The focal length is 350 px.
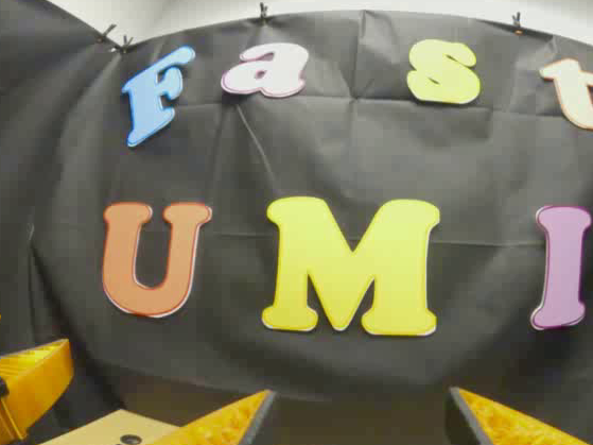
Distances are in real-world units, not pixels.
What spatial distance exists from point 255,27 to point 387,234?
27.19 inches

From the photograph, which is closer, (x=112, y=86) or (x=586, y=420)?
(x=586, y=420)

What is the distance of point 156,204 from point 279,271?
32.4 centimetres

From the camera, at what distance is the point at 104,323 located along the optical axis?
0.647 metres

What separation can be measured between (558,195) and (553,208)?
38 mm

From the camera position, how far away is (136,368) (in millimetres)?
638

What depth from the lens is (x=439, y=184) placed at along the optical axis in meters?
0.578

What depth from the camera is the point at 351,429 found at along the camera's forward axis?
1.864ft

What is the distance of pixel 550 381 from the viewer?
468mm

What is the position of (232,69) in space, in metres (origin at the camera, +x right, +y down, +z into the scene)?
(-0.164, -0.407, 0.724)

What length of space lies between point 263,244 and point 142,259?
0.276 metres

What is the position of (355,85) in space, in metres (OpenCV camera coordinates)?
(0.112, -0.330, 0.660)

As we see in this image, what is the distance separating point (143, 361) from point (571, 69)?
1.282 m

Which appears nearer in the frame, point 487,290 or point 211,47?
point 487,290

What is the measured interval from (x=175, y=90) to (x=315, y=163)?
0.442m

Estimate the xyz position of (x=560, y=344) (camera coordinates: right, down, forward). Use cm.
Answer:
(51.5, 26.7, 48.3)

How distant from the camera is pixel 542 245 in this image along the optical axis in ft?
1.713

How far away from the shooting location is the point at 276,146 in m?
0.657

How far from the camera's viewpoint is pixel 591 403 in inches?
16.18

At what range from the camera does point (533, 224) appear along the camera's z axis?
0.531 meters
